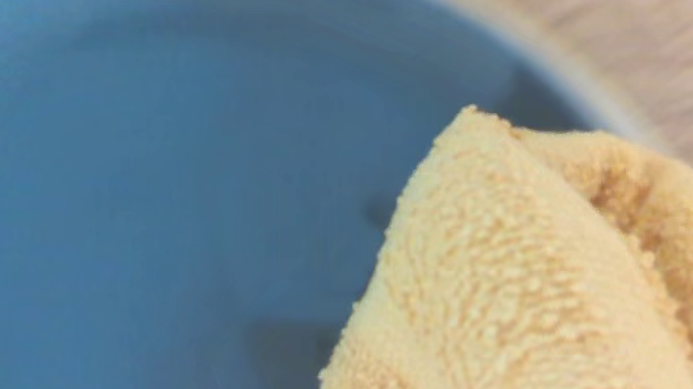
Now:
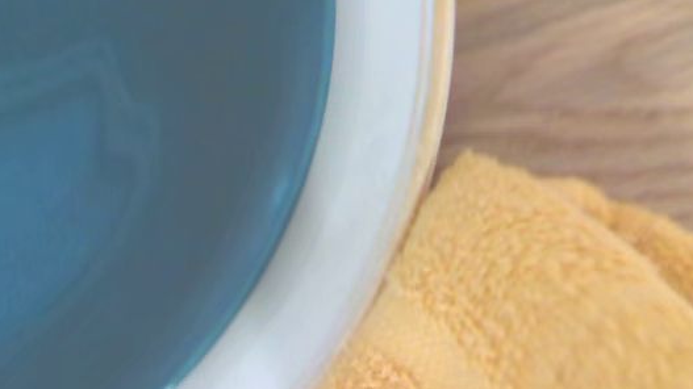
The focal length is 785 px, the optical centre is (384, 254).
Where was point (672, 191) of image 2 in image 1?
out of view
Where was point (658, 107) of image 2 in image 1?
out of view
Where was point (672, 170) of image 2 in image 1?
out of view
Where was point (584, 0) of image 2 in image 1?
out of view
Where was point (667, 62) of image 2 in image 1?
out of view
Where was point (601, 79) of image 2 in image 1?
out of view
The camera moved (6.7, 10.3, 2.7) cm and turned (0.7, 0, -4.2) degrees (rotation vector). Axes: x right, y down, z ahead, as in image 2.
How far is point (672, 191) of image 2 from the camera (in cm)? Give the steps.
In image 1: out of view, so can't triangulate
Depth by eye ≈ 17.9 cm
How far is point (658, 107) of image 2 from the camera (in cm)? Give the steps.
In image 1: out of view, so can't triangulate
Depth by eye ≈ 17.8 cm
